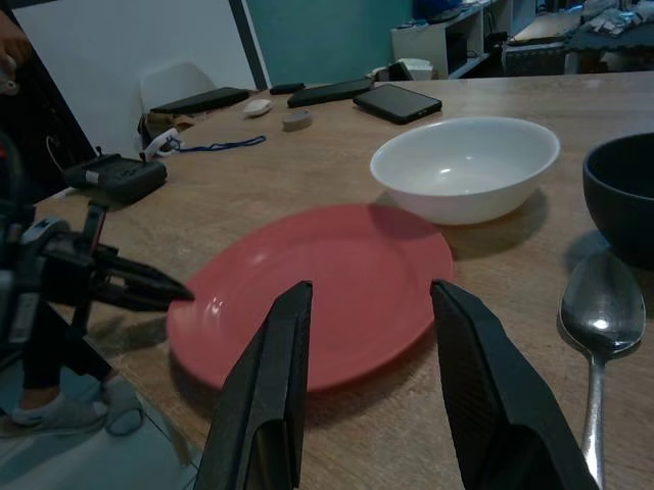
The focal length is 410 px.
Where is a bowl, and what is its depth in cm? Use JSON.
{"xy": [464, 170], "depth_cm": 38.1}
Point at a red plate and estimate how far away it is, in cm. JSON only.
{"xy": [371, 259], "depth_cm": 32.4}
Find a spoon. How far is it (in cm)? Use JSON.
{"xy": [603, 305], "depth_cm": 21.8}
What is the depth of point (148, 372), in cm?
28.4
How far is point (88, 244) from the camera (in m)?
0.283
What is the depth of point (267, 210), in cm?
45.7
